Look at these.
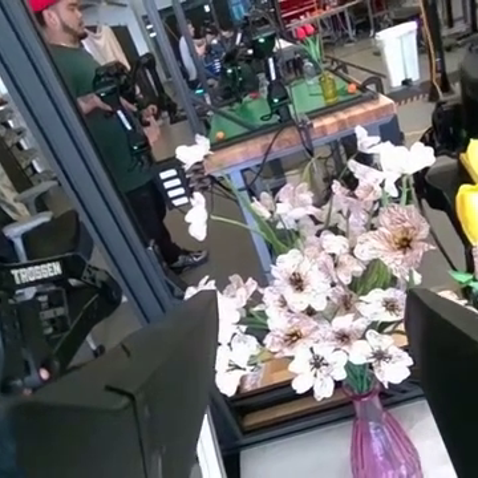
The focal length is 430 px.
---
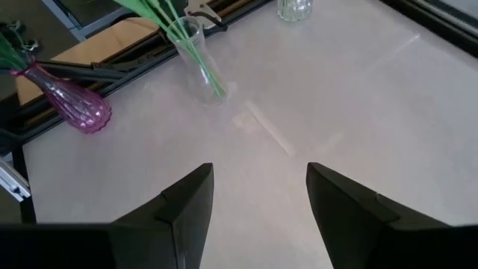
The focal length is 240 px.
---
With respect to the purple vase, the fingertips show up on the right side of the frame.
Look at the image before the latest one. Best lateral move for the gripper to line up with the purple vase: right.
